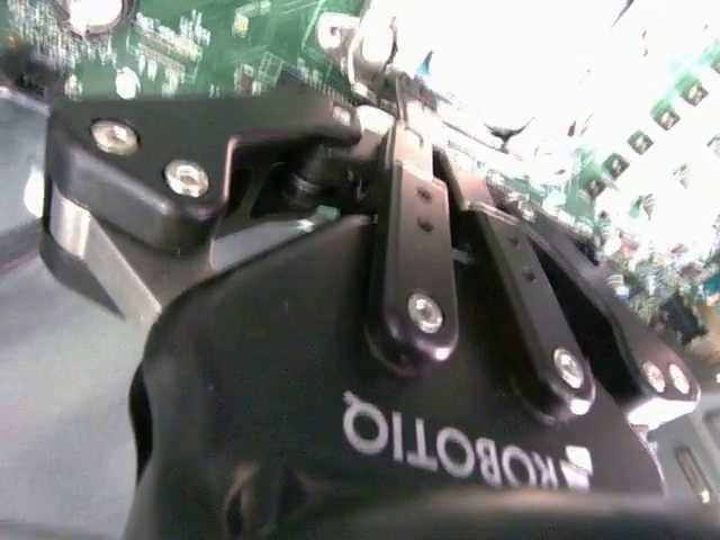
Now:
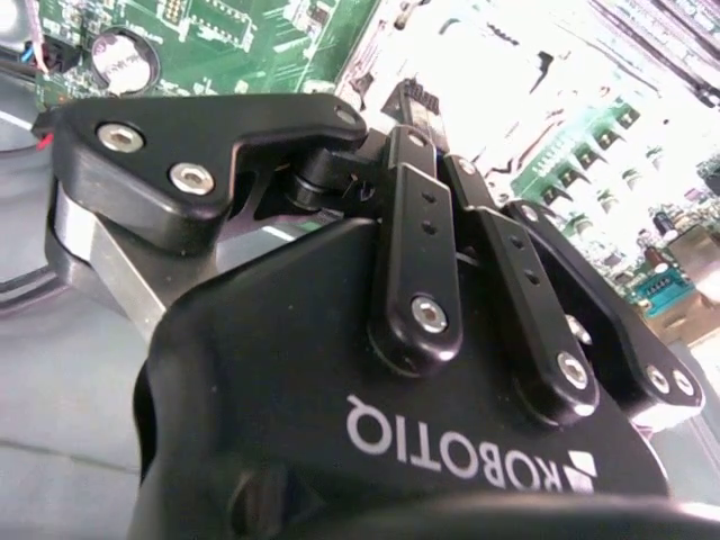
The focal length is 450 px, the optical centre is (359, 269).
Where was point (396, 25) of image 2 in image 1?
out of view
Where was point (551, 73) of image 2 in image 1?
[641, 0]
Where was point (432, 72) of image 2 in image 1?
out of view
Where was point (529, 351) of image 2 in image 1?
on the gripper
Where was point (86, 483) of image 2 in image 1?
out of view
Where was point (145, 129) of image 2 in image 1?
on the gripper
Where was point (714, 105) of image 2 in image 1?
out of view
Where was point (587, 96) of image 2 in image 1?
[681, 34]
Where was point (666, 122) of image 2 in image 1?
out of view
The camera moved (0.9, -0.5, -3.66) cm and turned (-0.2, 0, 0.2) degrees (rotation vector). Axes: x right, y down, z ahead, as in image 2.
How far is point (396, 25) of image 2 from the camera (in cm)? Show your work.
Match in image 1: out of view, so can't triangulate
Estimated depth ≈ 14.9 cm
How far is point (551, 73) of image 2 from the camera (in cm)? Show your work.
Match in image 1: (641, 0)
Lens distortion: small
With the camera's turn undone = (641, 0) rotated by (0.2, 0, -0.2) degrees = (641, -3)
Parallax in x = 641 − 551 = 90 px
Pixels from centre = 641 − 359 = 282 px
Depth = (focal length × move right − pixels from centre × move ahead) / parallax = (450 × 0.9 − 282 × (-3.66)) / 90 = (405 − (-1032.12)) / 90 = 1437.12 / 90 = 16.0 cm
